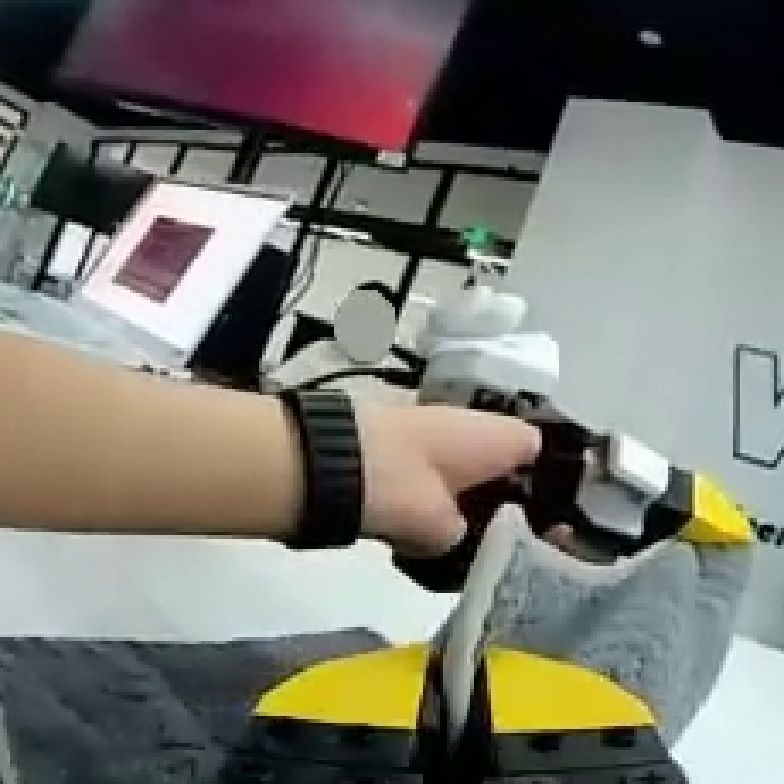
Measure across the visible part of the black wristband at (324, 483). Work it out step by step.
Actual size ≈ 6.0 cm
Edges: (320, 389), (327, 546)
Size in the image = √((327 − 320)² + (546 − 389)²) = 157 px
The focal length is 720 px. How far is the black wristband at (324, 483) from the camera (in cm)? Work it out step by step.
Distance from the camera = focal length × actual size / size in the image = 720 × 6.0 / 157 = 27.5 cm
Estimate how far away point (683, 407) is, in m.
2.82
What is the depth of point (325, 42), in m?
0.80
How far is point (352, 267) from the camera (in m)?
4.67
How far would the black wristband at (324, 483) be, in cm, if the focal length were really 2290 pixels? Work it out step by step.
Distance from the camera = focal length × actual size / size in the image = 2290 × 6.0 / 157 = 87.5 cm
